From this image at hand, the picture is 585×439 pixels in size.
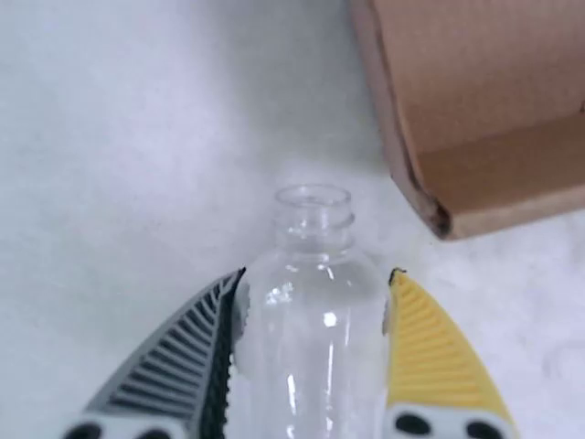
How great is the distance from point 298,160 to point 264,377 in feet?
0.223

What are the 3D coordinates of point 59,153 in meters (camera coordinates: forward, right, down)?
(0.128, -0.072, -0.021)

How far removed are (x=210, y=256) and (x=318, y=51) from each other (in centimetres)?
6.9

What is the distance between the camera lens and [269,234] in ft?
0.418

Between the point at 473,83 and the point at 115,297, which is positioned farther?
the point at 115,297

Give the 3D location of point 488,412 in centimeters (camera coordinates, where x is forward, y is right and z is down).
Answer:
(9.1, 4.2, 4.2)

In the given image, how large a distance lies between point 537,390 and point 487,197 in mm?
100

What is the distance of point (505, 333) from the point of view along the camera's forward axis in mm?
130

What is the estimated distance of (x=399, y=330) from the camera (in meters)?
0.121

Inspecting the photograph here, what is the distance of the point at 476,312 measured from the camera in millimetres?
129

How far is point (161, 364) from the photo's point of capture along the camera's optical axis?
10.7 centimetres

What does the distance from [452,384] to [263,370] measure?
56 millimetres

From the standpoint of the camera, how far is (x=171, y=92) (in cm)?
12.0

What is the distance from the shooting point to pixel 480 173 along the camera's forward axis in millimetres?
81

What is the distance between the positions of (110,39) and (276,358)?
0.105 m

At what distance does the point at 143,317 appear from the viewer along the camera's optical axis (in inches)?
5.50

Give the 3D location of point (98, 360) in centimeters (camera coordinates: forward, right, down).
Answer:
(14.6, -6.9, 4.9)

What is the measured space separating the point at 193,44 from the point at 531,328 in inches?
5.19

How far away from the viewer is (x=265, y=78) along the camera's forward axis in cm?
11.7

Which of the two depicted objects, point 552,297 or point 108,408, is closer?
point 108,408

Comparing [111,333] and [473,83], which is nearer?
[473,83]
